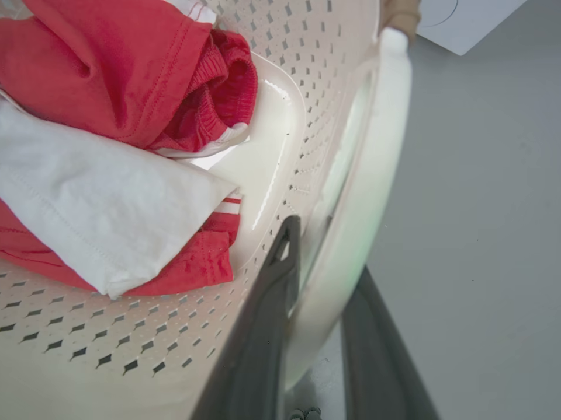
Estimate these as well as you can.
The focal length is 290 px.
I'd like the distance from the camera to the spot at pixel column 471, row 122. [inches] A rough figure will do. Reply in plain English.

The picture puts the spot at pixel column 471, row 122 at a depth of 17 inches.

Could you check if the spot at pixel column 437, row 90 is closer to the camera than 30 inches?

yes

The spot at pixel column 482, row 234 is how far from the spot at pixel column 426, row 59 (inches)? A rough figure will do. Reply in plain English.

Straight-line distance, the spot at pixel column 426, row 59 to the spot at pixel column 482, row 234: 11 inches.

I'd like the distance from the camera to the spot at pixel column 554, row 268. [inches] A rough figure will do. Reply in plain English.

The spot at pixel column 554, row 268 appears at a camera distance of 16 inches.

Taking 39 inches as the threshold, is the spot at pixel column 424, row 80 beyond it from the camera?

no

